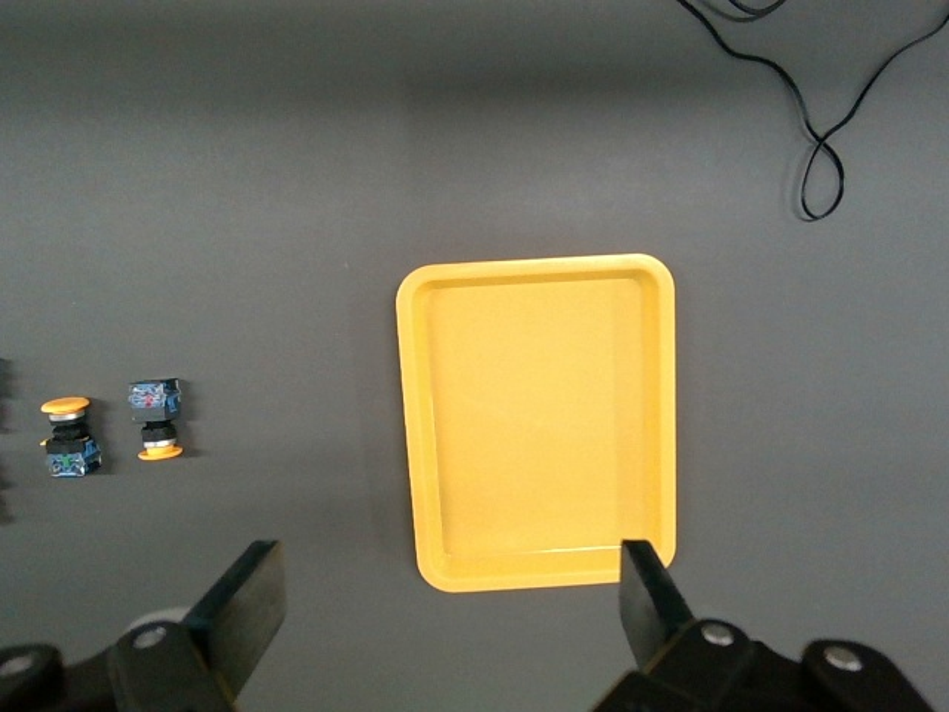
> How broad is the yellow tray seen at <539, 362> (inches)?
10.4 inches
